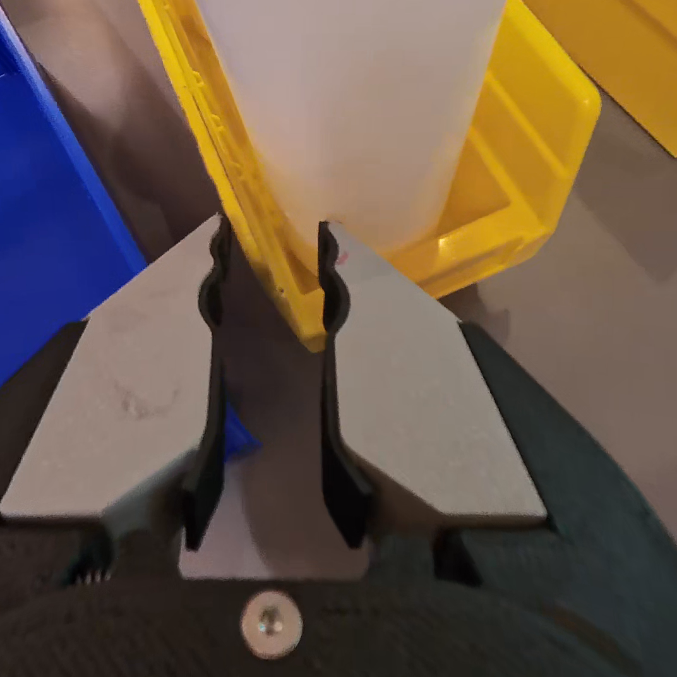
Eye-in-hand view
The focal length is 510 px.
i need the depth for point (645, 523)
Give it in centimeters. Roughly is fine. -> 7
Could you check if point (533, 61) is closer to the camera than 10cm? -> no
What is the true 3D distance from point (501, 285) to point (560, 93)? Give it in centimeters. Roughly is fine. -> 10
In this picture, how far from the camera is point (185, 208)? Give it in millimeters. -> 252
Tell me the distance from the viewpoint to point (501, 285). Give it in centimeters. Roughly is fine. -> 24
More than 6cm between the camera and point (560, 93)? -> yes
